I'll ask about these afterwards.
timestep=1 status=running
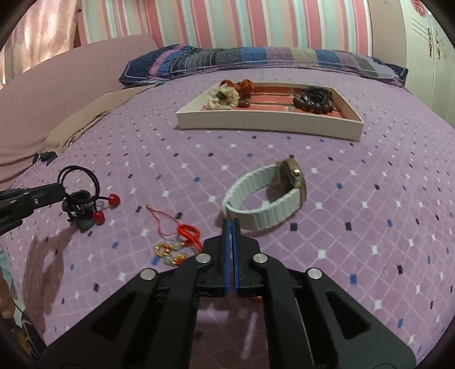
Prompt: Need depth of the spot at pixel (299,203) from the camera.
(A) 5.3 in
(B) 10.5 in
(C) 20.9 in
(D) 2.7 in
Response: A

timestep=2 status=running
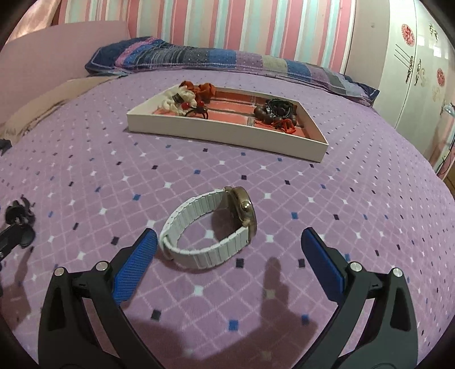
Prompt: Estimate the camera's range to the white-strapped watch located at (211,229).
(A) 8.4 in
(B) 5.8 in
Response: B

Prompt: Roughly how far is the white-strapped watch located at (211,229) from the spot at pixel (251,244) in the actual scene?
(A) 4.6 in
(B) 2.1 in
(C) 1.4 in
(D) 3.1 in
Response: C

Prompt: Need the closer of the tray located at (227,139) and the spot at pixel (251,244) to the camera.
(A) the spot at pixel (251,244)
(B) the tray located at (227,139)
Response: A

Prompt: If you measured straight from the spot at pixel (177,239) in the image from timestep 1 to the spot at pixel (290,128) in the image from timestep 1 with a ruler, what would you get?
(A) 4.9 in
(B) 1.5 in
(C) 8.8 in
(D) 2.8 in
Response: C

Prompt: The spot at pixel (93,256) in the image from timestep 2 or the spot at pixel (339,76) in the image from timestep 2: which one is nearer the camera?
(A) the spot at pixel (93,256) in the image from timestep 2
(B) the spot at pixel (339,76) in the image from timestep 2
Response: A

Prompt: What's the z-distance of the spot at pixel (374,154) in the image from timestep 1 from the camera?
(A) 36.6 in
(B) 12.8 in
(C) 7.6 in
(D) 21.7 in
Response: C

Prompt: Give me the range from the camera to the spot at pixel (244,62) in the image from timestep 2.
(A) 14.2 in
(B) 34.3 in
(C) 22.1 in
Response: B

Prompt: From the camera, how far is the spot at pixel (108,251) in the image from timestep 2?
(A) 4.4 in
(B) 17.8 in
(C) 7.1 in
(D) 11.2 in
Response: A

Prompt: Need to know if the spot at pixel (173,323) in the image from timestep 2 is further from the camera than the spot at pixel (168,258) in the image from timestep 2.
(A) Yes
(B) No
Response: B

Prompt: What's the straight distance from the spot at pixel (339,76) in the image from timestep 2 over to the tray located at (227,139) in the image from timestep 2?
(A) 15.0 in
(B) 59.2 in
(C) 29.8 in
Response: B

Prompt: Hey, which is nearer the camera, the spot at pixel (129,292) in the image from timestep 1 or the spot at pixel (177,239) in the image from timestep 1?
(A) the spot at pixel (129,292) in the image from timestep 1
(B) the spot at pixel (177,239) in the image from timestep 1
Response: A

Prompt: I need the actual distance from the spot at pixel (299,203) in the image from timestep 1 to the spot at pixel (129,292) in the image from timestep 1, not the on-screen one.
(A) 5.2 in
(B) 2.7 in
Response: A

